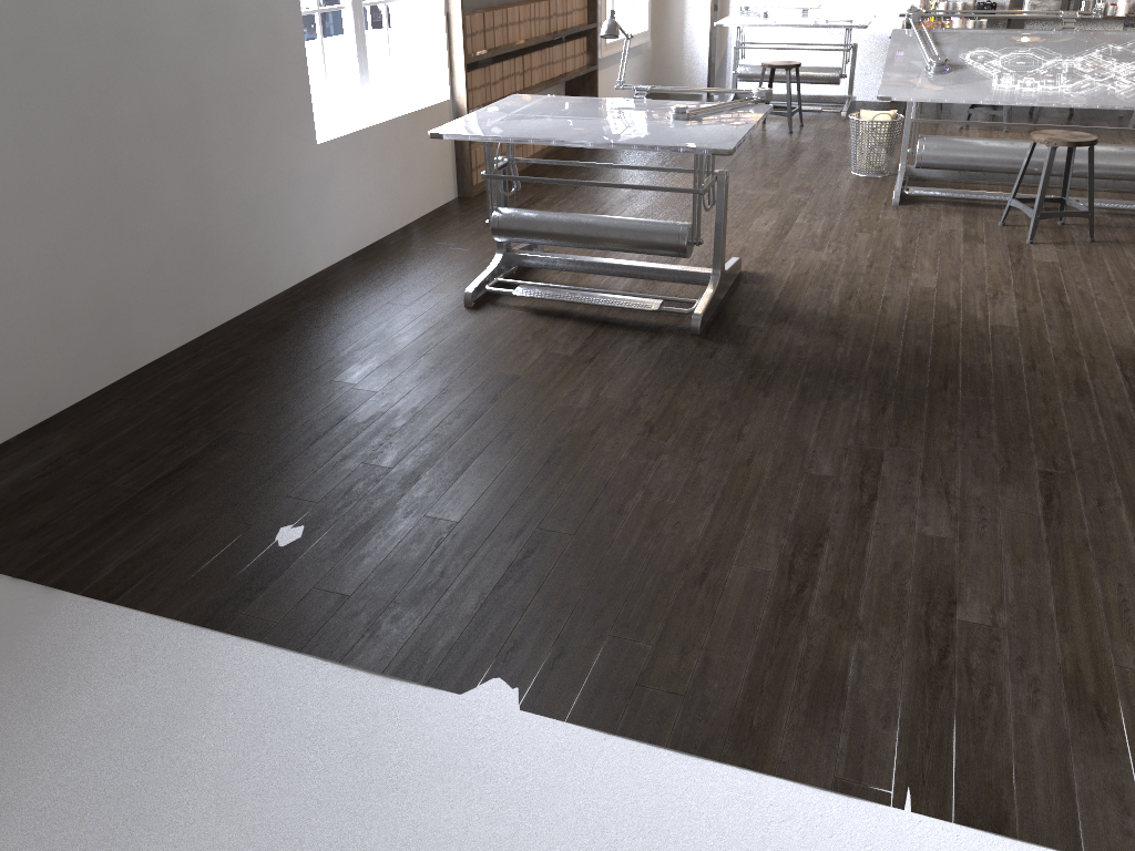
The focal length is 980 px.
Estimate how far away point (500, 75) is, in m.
6.66
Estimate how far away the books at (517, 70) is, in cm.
694.6
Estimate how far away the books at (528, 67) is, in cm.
706.3
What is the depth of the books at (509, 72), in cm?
681.9
